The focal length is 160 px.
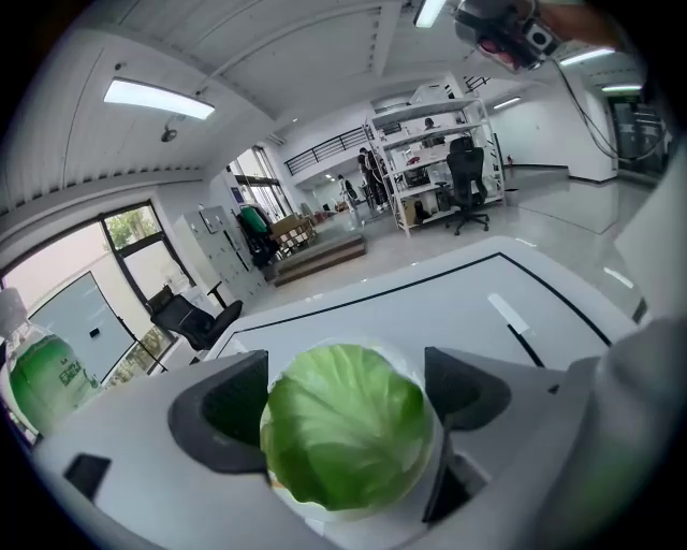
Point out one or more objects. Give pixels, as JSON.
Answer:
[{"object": "cabbage", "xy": [347, 424]}]

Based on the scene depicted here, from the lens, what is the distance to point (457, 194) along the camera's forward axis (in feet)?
5.54

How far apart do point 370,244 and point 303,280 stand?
1.35 metres

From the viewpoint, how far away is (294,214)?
340.5cm

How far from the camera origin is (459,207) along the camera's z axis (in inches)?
82.34

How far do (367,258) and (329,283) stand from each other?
70.0cm

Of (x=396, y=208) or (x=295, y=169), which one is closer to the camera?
(x=396, y=208)

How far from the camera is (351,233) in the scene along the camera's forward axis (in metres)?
3.41

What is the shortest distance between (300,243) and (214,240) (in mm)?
1853

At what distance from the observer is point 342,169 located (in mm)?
5033

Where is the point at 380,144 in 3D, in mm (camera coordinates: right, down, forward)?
(460, -1800, 1845)

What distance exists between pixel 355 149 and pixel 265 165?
3.44 meters

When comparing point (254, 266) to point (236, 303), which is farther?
point (254, 266)

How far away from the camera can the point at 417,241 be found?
2286mm

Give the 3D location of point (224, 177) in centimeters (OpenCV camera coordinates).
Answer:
(-303.1, -244.2, 311.5)

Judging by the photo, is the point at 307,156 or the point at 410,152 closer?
the point at 410,152

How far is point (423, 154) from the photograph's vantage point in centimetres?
192.5

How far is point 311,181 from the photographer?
528.7 cm
